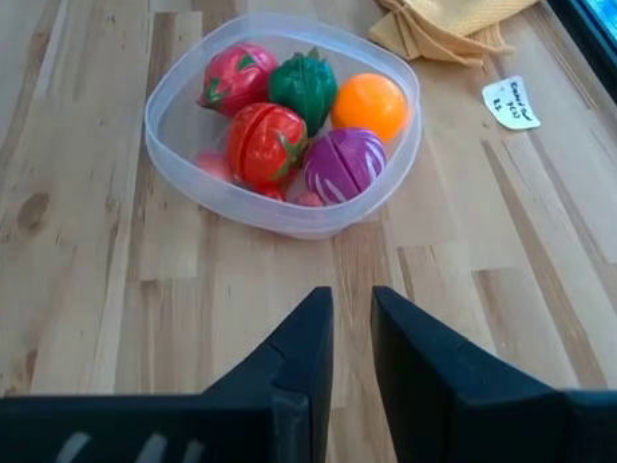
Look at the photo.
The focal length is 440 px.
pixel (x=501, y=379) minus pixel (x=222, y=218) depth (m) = -0.240
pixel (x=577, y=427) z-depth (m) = 0.035
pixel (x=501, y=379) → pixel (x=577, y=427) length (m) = 0.027
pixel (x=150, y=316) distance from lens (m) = 0.262
